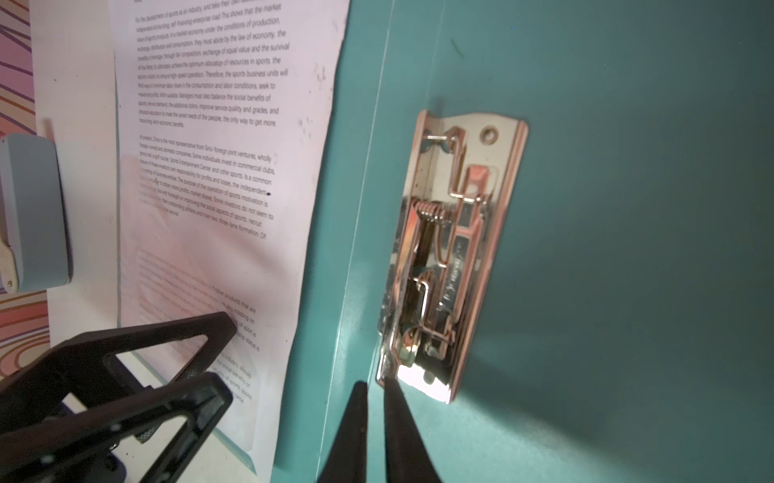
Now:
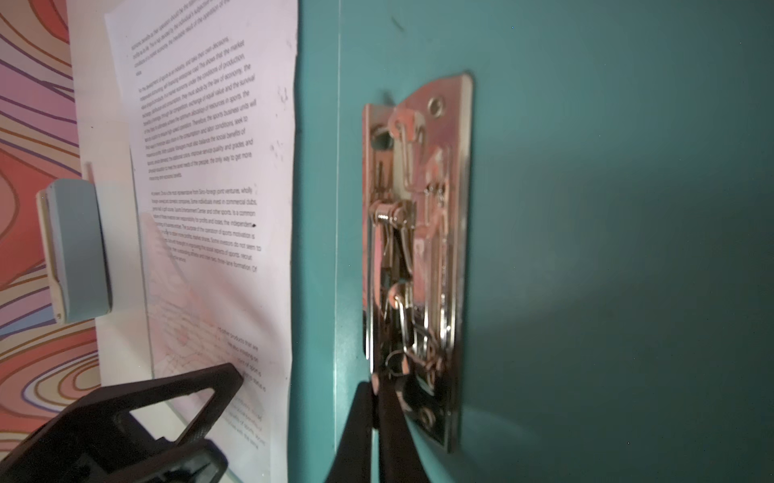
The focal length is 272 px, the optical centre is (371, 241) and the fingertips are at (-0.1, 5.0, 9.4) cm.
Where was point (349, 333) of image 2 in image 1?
[357, 307]
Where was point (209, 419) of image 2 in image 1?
[205, 360]
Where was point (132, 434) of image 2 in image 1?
[120, 377]
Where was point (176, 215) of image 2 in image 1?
[171, 165]
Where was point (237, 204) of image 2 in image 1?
[251, 169]
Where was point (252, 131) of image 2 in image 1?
[278, 100]
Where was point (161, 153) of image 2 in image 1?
[159, 96]
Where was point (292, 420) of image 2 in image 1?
[288, 378]
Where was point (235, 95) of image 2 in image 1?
[263, 58]
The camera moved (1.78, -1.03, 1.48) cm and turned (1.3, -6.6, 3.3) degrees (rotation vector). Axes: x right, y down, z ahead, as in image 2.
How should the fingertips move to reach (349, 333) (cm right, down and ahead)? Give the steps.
Same point in image 1: (357, 307)
Lens distortion: small
With the camera's turn undone = (357, 307) rotated by (-1.3, 6.6, -3.3) degrees = (392, 313)
Parallax in x = 392 - 349 = 43 px
Pixels from centre = 392 - 371 = 21 px
Depth = (focal length * move right - pixels from centre * move ahead) / parallax = (272 * 1.78 - 21 * 1.48) / 43 = (484.16 - 31.08) / 43 = 453.08 / 43 = 10.5 cm
Right of the camera: about -0.9 cm
Down from the camera: about 3.3 cm
Offset = (right, down, depth) - fingertips = (-0.9, 3.3, 10.5) - (-0.1, 5.0, 9.4) = (-0.8, -1.7, 1.1) cm
Would the fingertips close on that exact spot? no
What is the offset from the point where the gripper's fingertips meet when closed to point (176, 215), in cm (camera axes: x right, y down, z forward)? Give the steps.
Same point in image 1: (171, 165)
Lens distortion: small
With the camera's turn undone = (171, 165) rotated by (-1.3, 6.6, -3.3) degrees = (213, 187)
Parallax in x = 213 - 176 = 37 px
Pixels from centre = 213 - 371 = -158 px
Depth = (focal length * move right - pixels from centre * move ahead) / parallax = (272 * 1.78 - (-158) * 1.48) / 37 = (484.16 - (-233.84)) / 37 = 718 / 37 = 19.4 cm
Right of the camera = (x - centre x) * depth / focal length = (176 - 371) * 19.4 / 272 = -13.9 cm
Down from the camera = (y - centre y) * depth / focal length = (215 - 241) * 19.4 / 272 = -1.9 cm
Offset = (right, down, depth) - fingertips = (-13.9, -1.9, 19.4) - (-0.1, 5.0, 9.4) = (-13.8, -6.9, 10.0) cm
Would the fingertips close on that exact spot? no
